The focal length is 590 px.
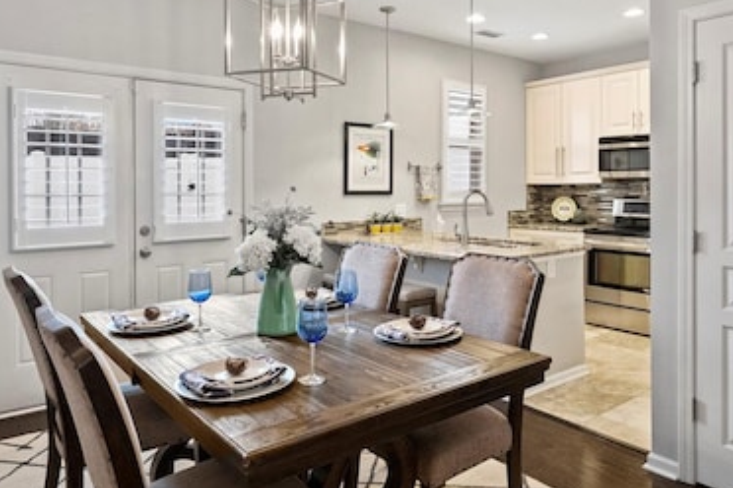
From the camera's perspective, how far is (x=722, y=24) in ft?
7.87

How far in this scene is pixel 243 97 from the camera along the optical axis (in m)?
4.36

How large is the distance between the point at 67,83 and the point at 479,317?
114 inches

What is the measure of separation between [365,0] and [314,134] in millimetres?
1138

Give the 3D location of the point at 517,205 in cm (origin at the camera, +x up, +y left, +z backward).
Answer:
(44, -169, -645)

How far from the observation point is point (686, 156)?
257cm

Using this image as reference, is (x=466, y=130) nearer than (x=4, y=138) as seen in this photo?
No

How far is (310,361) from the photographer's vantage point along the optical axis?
1991 millimetres

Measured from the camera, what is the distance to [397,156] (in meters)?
5.39

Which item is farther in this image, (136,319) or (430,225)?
(430,225)

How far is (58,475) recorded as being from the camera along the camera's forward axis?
8.10 ft

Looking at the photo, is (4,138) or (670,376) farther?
(4,138)

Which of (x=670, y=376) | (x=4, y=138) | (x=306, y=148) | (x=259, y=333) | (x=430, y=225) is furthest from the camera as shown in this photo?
(x=430, y=225)

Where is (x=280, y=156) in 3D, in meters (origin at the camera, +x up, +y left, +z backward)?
(0.70, 0.67, -4.62)

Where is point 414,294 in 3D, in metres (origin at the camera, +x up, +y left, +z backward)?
(-0.32, -0.33, -3.98)

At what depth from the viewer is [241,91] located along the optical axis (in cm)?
435

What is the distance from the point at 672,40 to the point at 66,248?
357 cm

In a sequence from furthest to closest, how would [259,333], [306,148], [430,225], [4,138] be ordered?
1. [430,225]
2. [306,148]
3. [4,138]
4. [259,333]

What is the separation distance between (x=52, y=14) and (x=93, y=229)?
1.33m

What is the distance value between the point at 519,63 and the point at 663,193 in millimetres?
4040

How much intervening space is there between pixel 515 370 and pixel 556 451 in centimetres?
142

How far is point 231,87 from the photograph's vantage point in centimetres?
430

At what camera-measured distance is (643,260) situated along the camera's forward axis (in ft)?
16.7
